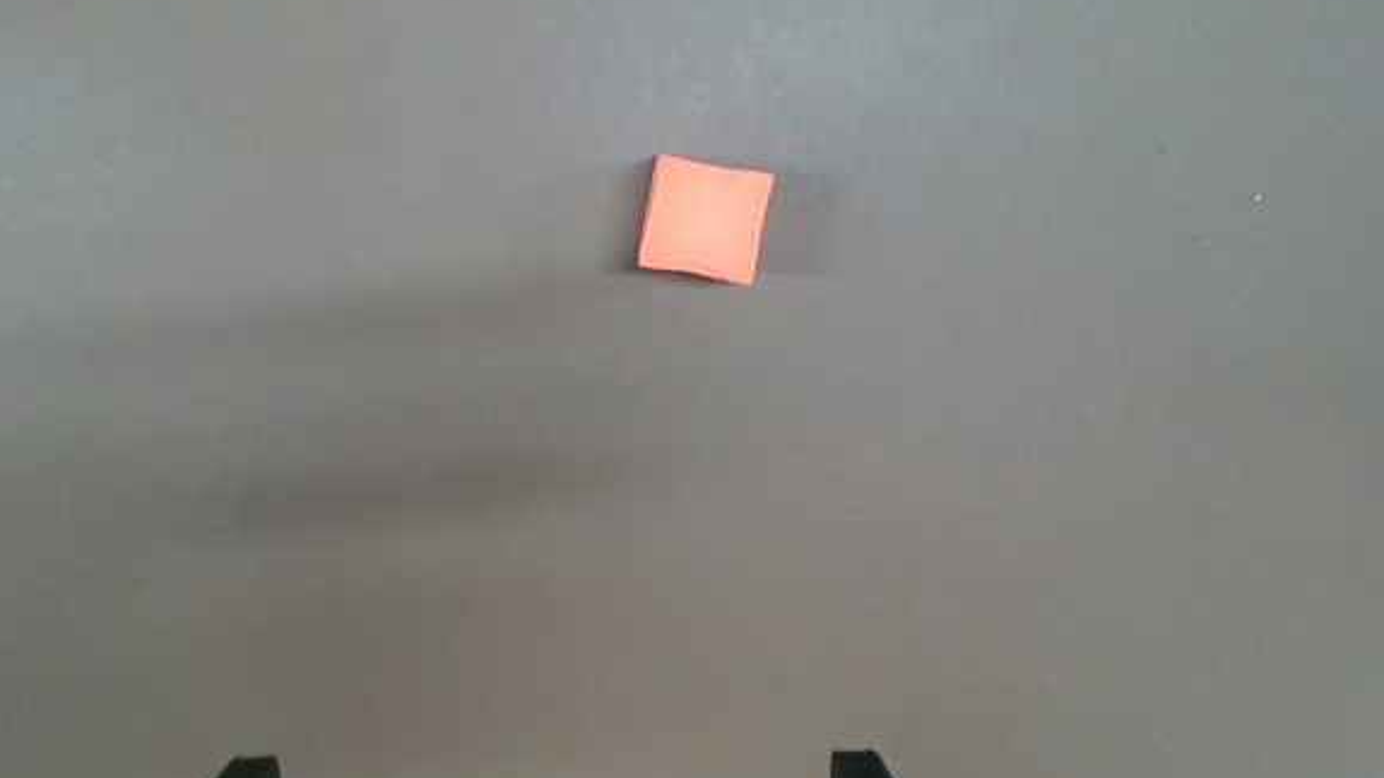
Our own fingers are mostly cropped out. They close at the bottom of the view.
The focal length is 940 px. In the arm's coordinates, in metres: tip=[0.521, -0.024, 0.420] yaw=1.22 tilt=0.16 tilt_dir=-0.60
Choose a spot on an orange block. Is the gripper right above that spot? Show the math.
Orange block: at (706, 208)
Spot straight below the gripper: (621, 341)
Error right in the picture ≈ 0.050 m
Error up in the picture ≈ 0.081 m
Picture right, in the arm's axes = (cos(yaw), sin(yaw)) = (cos(1.22), sin(1.22)) = (0.344, 0.939)
Picture up, in the arm's axes = (-sin(yaw), cos(yaw)) = (-0.939, 0.344)
Move = error right * picture right + error up * picture up = 0.050 * (0.344, 0.939) + 0.081 * (-0.939, 0.344) = (-0.059, 0.075) m
New position = tip + move = (0.521, -0.024) + (-0.059, 0.075) = (0.462, 0.051) m
Length of the move = sqrt((-0.059)^2 + 0.075^2) = 0.095 m
Lined up (within 0.02 m)? 0.095 >= 0.02, so no
